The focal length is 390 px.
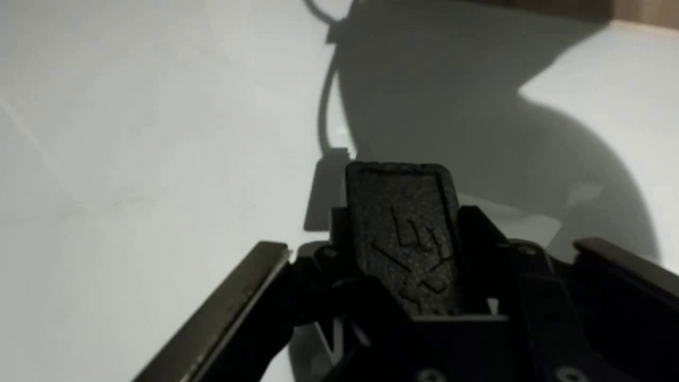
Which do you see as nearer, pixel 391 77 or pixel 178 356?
pixel 178 356

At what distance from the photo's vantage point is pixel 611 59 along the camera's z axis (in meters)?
0.33

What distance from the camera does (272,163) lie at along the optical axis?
0.883ft

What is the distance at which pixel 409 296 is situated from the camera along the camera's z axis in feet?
0.45

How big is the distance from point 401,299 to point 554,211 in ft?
0.53

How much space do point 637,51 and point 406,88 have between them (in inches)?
8.05

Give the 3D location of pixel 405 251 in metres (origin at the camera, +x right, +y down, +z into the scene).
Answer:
(0.025, 0.023, 0.148)

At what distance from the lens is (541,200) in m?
0.25

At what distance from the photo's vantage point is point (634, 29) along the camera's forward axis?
34.8 cm

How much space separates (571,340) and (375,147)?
208 millimetres

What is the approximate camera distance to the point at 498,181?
10.17 inches

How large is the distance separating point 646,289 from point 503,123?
0.20 metres

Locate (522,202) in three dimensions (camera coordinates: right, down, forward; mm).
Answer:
(118, 7, 250)

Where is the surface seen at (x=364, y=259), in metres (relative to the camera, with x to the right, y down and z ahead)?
(0.009, 0.025, 0.142)

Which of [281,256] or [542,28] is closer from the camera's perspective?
[281,256]

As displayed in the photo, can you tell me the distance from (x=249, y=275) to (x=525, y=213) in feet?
0.65

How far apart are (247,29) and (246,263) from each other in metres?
0.30

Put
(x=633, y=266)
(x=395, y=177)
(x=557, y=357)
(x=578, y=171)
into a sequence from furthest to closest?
(x=578, y=171) > (x=395, y=177) > (x=633, y=266) > (x=557, y=357)

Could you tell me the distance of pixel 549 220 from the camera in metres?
0.24

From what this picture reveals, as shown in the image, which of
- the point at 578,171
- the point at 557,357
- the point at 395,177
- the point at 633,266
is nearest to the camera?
the point at 557,357

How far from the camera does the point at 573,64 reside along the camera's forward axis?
0.32 meters

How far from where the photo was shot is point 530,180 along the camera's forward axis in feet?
0.85
